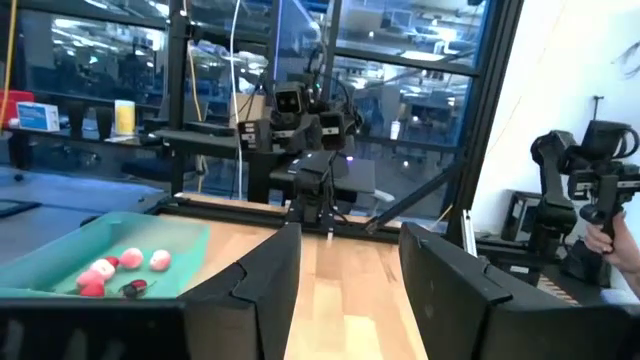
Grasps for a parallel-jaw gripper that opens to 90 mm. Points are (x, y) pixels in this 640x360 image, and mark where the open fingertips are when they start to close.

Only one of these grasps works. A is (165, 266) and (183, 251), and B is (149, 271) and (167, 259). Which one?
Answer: B

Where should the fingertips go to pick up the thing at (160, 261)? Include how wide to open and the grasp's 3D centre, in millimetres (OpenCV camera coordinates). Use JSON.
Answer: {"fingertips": [[143, 267], [177, 264]], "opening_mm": 52, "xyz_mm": [-274, 138, 544]}

